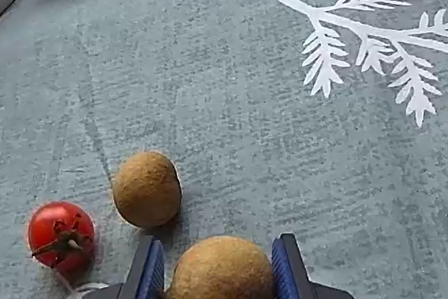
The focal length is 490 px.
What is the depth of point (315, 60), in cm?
20.7
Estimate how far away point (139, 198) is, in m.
0.17
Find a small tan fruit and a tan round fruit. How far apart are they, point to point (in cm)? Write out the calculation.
Small tan fruit: at (143, 190), depth ≈ 17.1 cm
Tan round fruit: at (219, 297), depth ≈ 10.4 cm
Offset in the image plane ≈ 3.0 cm
Depth offset = 17.1 − 10.4 = 6.7 cm
Distance = √(offset in the image plane² + depth offset²) = √(3.0² + 6.7²) = 7.3 cm
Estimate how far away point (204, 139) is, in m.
0.20
